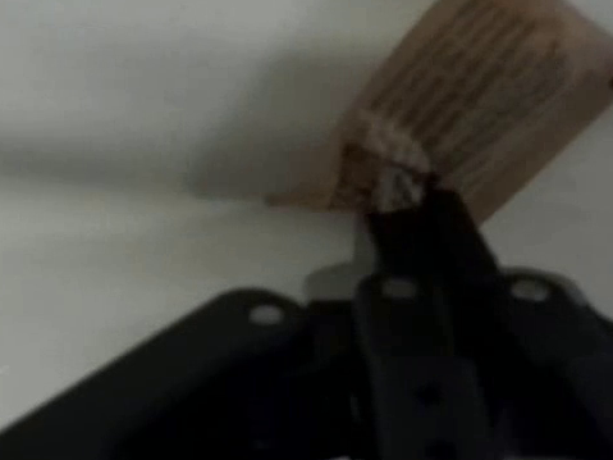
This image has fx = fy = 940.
With the gripper opened to 10 centimetres, will the brown paper sachet fit between the fingers? Format: JSON Answer: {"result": true}
How far away from the viewer does the brown paper sachet sit? Measure in cm. Format: JSON Answer: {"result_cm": 15.5}
